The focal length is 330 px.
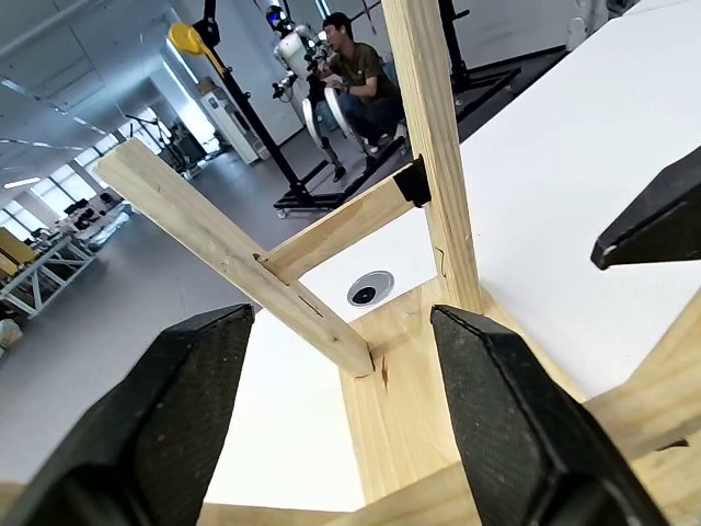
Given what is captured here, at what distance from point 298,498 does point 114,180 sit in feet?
0.682

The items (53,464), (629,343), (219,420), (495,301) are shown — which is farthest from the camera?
(495,301)

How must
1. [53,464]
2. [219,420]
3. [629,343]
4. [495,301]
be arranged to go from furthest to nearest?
[495,301], [629,343], [219,420], [53,464]

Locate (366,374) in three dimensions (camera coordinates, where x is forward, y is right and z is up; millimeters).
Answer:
(245, 12, -64)

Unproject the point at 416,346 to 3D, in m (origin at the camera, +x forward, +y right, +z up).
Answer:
(0.241, 0.048, -0.043)

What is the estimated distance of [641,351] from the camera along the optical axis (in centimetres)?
17.6

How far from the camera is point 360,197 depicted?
0.637ft

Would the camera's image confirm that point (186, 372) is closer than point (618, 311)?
Yes

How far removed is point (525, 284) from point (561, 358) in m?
0.062

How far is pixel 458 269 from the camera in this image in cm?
22.1

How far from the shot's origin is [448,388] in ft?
0.302

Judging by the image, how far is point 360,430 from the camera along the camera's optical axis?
0.723 ft

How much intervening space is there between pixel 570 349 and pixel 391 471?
0.127 m

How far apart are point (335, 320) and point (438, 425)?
0.095m

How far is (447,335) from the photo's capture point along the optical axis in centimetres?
8.9

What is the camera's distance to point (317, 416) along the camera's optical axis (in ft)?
0.808

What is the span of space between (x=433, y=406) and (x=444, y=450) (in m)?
0.027

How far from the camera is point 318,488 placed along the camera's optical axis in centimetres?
21.0

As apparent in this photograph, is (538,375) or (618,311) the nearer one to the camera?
(538,375)

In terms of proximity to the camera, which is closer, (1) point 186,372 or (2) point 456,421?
(1) point 186,372

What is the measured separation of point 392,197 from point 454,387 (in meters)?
0.134

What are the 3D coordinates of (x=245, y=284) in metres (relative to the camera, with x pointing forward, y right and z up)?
(0.192, -0.060, 0.002)

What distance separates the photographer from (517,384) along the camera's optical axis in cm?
6.0
